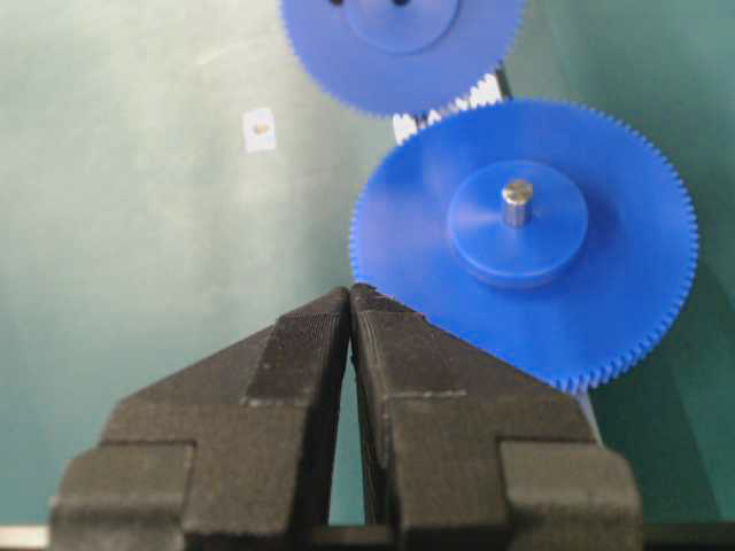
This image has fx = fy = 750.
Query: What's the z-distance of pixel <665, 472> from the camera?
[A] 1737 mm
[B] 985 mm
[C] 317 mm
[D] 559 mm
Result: C
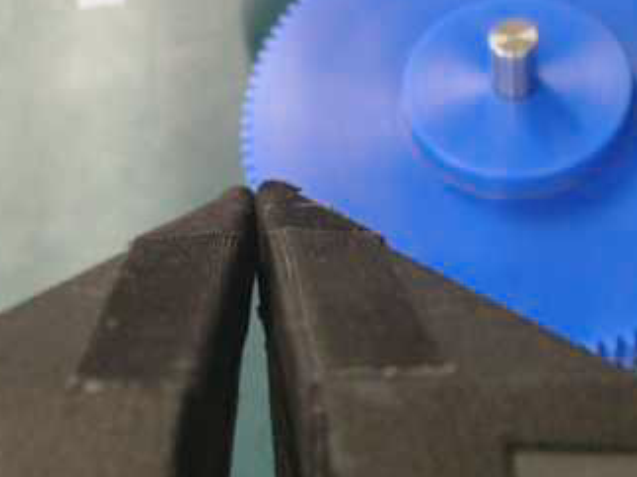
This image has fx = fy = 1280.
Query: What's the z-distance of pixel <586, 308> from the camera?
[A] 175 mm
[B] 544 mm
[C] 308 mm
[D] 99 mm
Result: C
